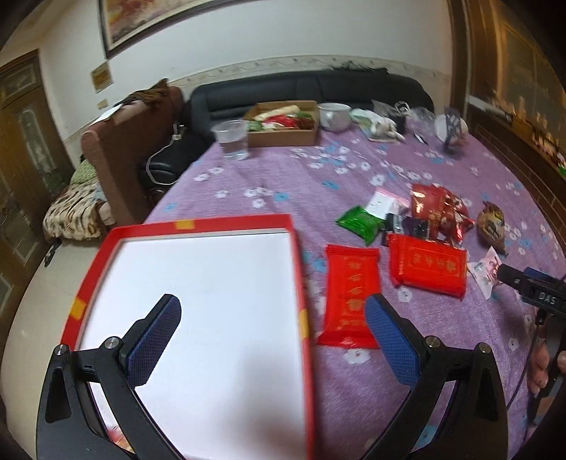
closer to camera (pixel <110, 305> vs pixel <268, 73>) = Pixel <110, 305>
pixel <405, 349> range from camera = 6.2 cm
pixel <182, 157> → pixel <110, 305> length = 121.1 cm
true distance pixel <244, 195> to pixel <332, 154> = 20.8 cm
